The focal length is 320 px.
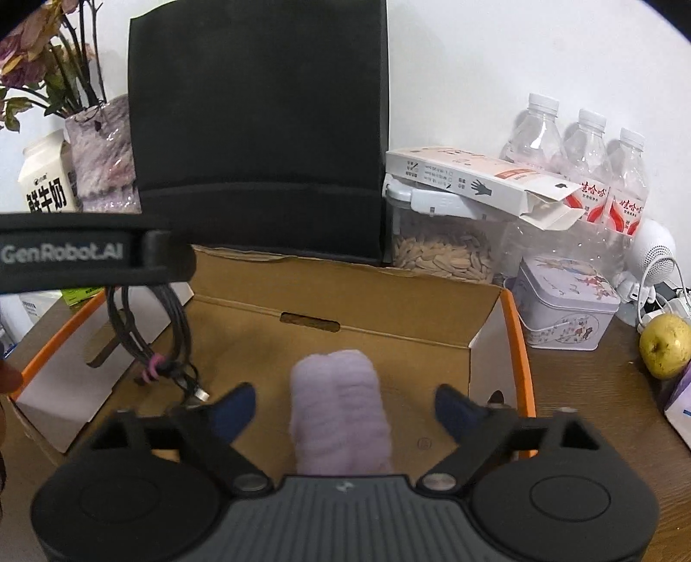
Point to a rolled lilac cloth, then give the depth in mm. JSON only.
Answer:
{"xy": [341, 410], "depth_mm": 172}

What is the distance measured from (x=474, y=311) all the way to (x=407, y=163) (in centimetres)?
13.4

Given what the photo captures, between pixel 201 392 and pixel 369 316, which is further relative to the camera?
pixel 369 316

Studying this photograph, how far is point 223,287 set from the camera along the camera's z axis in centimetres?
30.4

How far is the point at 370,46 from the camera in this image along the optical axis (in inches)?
6.29

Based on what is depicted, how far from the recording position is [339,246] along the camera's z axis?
0.269m

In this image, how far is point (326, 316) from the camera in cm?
29.1

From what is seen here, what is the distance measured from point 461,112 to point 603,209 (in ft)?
0.604

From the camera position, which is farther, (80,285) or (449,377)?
(449,377)

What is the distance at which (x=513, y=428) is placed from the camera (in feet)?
0.243

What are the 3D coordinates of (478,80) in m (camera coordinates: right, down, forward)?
(0.135, -0.236, 0.245)

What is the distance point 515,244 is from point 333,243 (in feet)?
0.597

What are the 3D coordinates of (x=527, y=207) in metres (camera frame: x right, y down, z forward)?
(0.124, -0.071, 0.186)

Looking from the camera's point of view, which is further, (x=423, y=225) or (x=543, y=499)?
(x=423, y=225)

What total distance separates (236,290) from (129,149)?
0.204 meters

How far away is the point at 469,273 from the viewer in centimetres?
27.4

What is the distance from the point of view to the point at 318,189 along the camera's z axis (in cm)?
24.1

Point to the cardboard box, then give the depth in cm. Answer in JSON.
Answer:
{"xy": [388, 298], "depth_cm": 25.9}

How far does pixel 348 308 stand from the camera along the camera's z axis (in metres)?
0.277
